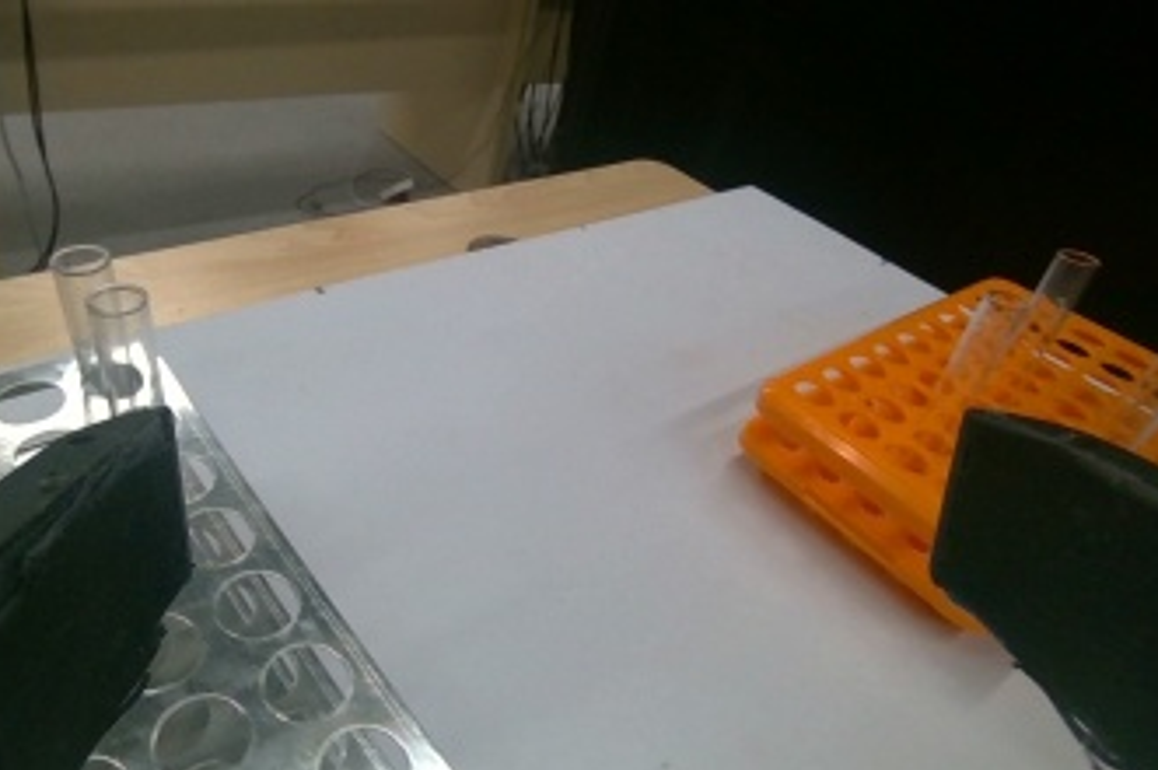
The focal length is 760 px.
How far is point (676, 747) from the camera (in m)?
0.246
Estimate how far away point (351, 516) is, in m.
0.295
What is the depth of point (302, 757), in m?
0.152
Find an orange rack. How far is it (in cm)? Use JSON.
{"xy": [848, 439], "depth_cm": 30.3}
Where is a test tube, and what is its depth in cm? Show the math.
Pixel: (120, 323)
Edge pixels: (95, 352), (154, 344)
Span in pixels = sqrt((154 - 95)^2 + (352 - 344)^2) = 60 px
Actual span ≈ 1.6 cm
Depth = focal length * actual span / span in pixels = 760 * 1.6 / 60 = 20.3 cm
